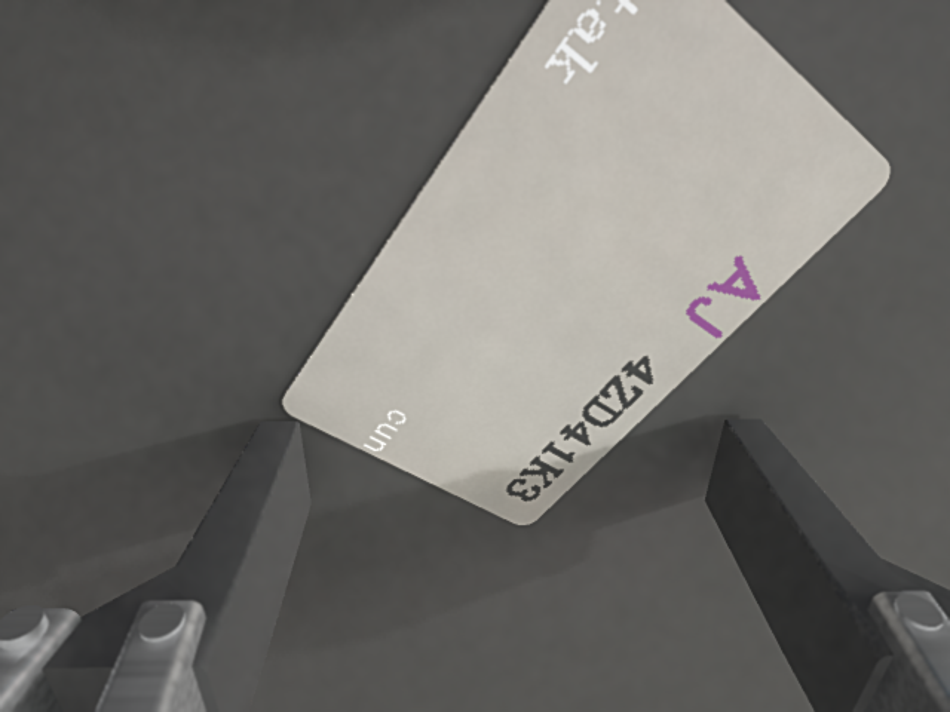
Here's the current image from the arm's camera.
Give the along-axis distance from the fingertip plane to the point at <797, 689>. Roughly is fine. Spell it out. Eight millimetres.
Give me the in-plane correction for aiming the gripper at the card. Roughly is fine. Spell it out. Right by ten millimetres, then up by forty millimetres.
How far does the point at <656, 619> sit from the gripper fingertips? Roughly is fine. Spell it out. Sixty-two millimetres.
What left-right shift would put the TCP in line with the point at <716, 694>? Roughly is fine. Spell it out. Right by fifty-six millimetres.
